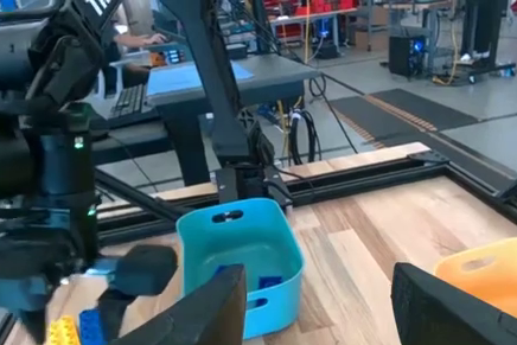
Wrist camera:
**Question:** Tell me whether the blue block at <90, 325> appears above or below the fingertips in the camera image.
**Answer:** Below.

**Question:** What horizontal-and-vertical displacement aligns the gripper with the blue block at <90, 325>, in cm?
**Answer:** Left by 24.5 centimeters; down by 23.0 centimeters.

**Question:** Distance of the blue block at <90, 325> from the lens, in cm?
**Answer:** About 46.2 centimeters.

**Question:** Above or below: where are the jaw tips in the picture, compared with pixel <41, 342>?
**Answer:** Above.

